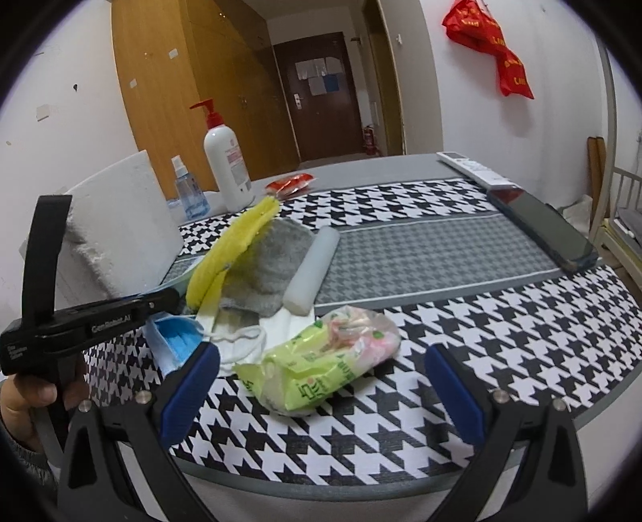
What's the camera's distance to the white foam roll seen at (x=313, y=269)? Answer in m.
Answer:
Close to 0.202 metres.
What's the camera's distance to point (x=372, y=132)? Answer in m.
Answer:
Close to 3.131 metres.
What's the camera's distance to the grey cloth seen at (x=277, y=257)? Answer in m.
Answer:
Close to 0.189 metres.
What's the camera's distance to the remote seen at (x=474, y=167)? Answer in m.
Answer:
Close to 0.314 metres.
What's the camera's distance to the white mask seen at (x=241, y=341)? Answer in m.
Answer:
Close to 0.166 metres.
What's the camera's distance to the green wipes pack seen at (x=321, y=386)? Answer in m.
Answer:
Close to 0.105 metres.
